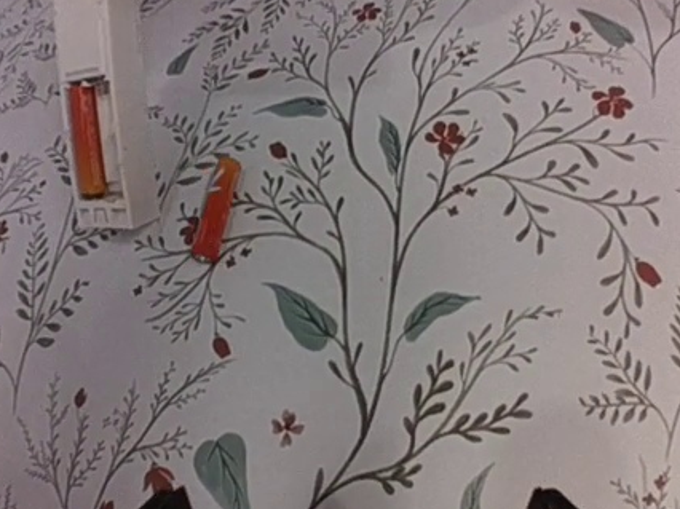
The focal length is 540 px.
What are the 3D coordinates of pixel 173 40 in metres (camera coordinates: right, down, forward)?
(-0.091, -0.116, 0.272)

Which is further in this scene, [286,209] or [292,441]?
[286,209]

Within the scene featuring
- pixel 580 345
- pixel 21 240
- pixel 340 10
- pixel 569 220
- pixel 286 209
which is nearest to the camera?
pixel 580 345

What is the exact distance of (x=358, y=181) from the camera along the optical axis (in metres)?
0.21

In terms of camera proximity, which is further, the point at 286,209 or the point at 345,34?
the point at 345,34

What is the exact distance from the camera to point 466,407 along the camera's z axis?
16.3 cm

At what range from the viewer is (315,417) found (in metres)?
0.17

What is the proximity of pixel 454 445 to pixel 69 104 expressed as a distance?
184 millimetres

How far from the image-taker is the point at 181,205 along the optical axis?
0.717ft

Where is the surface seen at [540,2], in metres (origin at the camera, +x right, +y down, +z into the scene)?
(0.099, -0.125, 0.239)

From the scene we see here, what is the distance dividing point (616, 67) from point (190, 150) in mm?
194

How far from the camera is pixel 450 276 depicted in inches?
7.24

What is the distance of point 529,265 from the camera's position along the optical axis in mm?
180

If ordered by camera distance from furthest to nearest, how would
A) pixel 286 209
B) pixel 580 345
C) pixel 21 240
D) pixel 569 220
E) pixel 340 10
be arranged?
pixel 340 10 → pixel 21 240 → pixel 286 209 → pixel 569 220 → pixel 580 345

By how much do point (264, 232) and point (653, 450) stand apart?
0.16m

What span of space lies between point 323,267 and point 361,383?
4.5cm

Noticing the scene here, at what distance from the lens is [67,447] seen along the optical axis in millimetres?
179

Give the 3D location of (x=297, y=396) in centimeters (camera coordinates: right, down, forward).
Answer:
(-1.4, 4.7, 17.5)

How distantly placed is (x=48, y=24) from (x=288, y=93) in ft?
0.69

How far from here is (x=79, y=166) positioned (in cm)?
19.4

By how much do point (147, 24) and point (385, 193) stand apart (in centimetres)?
18.9

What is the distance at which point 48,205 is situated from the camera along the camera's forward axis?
23.5cm

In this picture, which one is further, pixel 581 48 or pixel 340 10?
pixel 340 10
